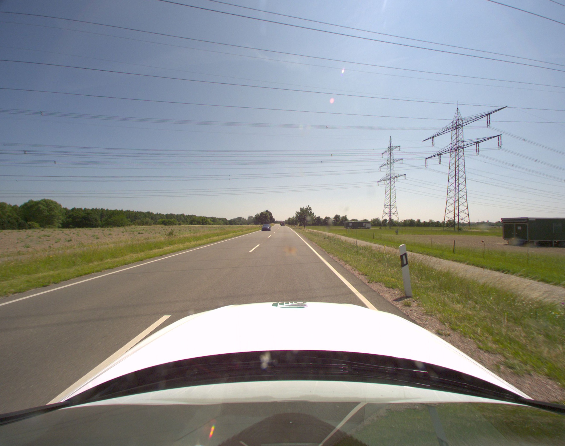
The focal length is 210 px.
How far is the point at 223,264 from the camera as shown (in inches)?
312

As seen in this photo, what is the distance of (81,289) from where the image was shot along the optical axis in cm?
511

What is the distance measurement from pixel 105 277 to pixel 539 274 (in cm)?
1770

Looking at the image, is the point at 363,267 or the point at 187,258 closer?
the point at 363,267

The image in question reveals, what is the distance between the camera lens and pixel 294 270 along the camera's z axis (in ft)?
22.2

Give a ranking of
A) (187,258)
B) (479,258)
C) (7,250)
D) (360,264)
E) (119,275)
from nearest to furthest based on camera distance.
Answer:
(119,275)
(360,264)
(187,258)
(479,258)
(7,250)

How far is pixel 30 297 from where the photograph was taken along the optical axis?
4566 millimetres

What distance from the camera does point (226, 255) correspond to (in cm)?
1006

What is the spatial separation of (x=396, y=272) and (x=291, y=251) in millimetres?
5638

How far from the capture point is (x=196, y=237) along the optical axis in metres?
20.8

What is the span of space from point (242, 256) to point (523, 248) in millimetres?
29812

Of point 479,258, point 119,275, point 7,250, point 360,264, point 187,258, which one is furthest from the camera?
point 7,250

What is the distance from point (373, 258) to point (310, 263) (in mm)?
3131

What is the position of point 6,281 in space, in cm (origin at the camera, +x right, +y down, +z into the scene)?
(-779, 165, 588)

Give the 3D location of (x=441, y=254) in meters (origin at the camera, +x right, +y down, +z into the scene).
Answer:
(11.69, 2.44, 15.97)

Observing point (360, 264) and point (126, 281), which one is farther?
point (360, 264)

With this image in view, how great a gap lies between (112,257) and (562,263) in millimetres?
24800

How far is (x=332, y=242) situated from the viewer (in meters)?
17.5

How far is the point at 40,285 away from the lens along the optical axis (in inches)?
213

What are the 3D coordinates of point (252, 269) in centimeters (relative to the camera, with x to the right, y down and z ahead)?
(-114, 159, 708)

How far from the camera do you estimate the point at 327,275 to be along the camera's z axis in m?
6.11

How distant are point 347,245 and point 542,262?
11523 millimetres

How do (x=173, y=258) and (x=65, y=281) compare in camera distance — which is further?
(x=173, y=258)
